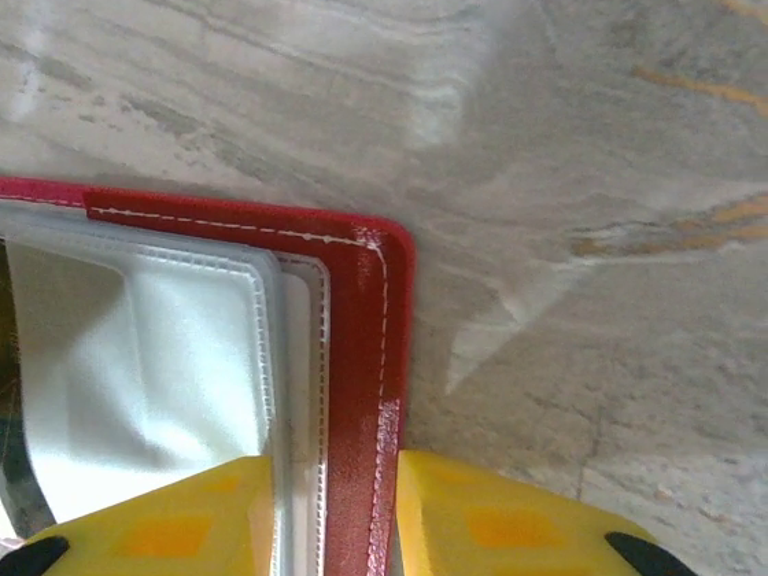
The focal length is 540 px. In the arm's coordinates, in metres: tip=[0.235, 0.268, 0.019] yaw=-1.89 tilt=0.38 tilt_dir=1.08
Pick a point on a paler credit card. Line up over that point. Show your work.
Paler credit card: at (137, 358)
Going straight down, the gripper lands at: (342, 468)
Gap right in the image ≈ -0.037 m
Gap up in the image ≈ 0.019 m
Image right, in the arm's axes = (cos(yaw), sin(yaw)) = (cos(-1.89), sin(-1.89)) = (-0.314, -0.949)
Image up, in the arm's axes = (-sin(yaw), cos(yaw)) = (0.949, -0.314)
Move = gap right * image right + gap up * image up = -0.037 * (-0.314, -0.949) + 0.019 * (0.949, -0.314) = (0.030, 0.029) m
Target = tip + move = (0.235, 0.268) + (0.030, 0.029) = (0.265, 0.297) m
Length of the move = sqrt(0.030^2 + 0.029^2) = 0.042 m
Already lined up (within 0.02 m)? 0.042 >= 0.02, so no
